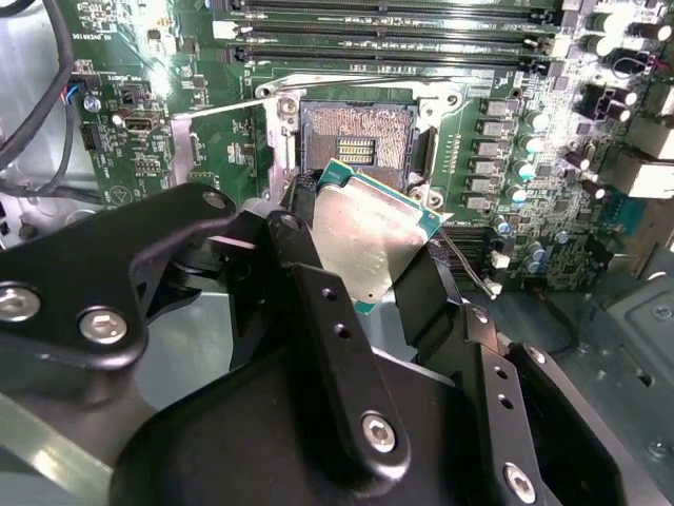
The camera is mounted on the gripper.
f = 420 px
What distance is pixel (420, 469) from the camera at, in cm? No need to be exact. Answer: Estimated at 7cm.
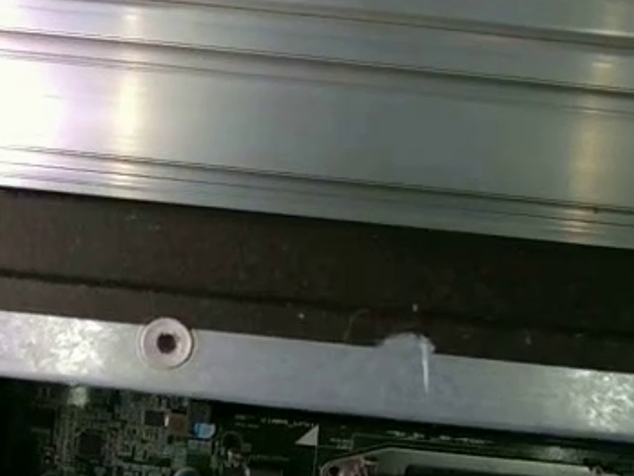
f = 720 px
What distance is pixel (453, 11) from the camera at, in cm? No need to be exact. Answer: Estimated at 24cm.
